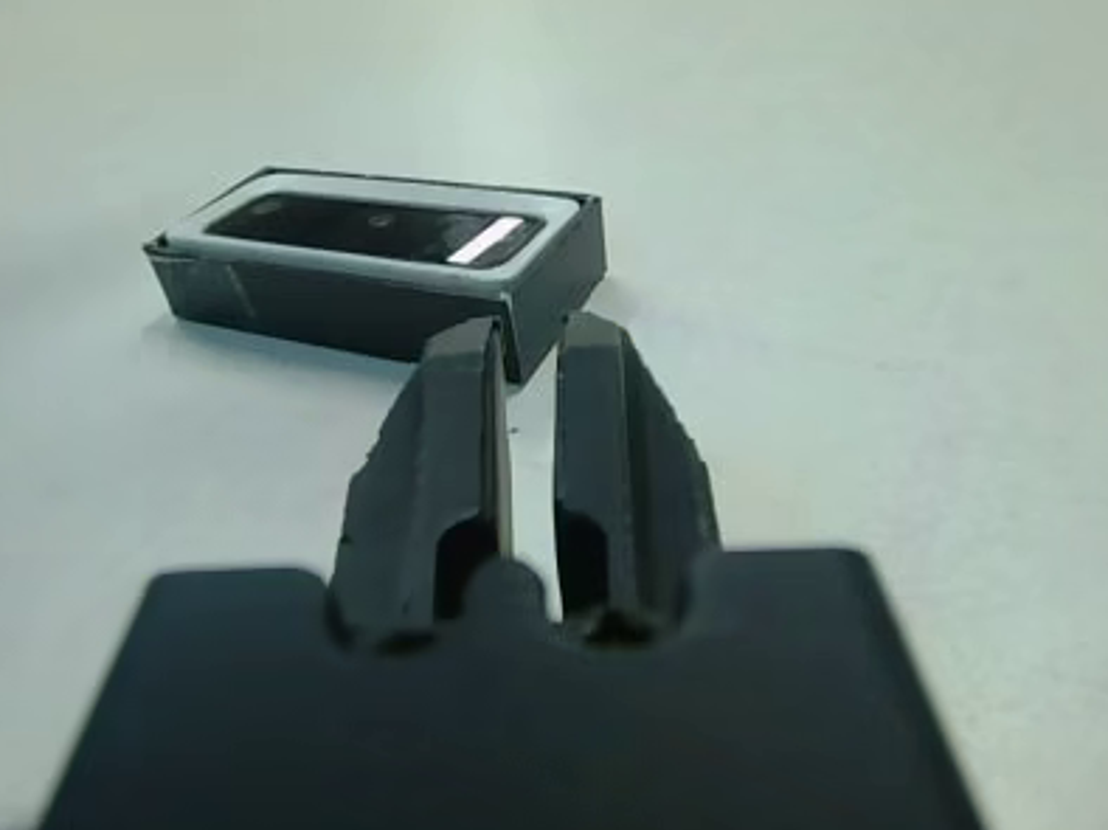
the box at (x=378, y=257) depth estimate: 19.0 cm
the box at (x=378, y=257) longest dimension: 11.3 cm
